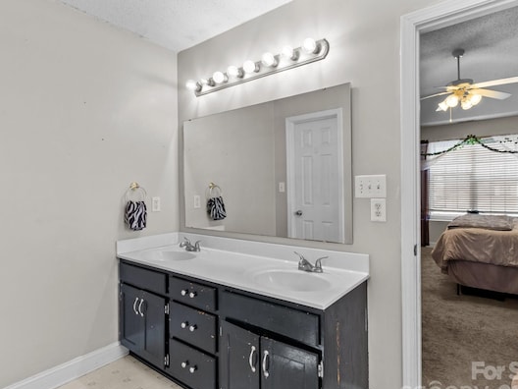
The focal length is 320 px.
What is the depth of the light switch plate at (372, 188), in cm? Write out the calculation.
Endpoints: (354, 186), (386, 186)
Physical size ≈ 17.6 cm
Size in the image = 386 − 354 = 32 px
Depth = focal length × physical size ÷ size in the image = 320 × 17.6 ÷ 32 = 176.0 cm
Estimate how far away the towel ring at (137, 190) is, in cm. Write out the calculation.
Endpoints: (124, 197), (147, 197)
Physical size ≈ 18.4 cm
Size in the image = 147 − 124 = 23 px
Depth = focal length × physical size ÷ size in the image = 320 × 18.4 ÷ 23 = 256.0 cm
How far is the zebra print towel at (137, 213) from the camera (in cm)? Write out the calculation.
Endpoints: (135, 200), (135, 231)
Physical size ≈ 22.3 cm
Size in the image = 231 − 200 = 31 px
Depth = focal length × physical size ÷ size in the image = 320 × 22.3 ÷ 31 = 230.2 cm
